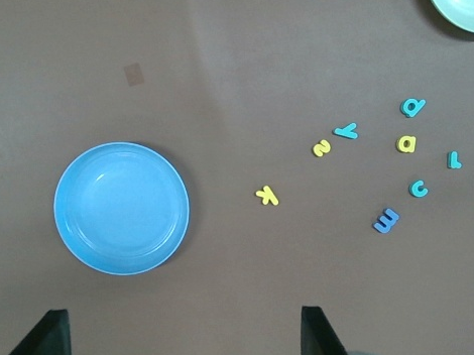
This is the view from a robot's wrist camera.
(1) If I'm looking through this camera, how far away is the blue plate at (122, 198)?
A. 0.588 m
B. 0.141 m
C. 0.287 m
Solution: A. 0.588 m
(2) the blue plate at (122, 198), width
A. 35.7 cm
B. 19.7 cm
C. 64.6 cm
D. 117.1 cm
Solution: B. 19.7 cm
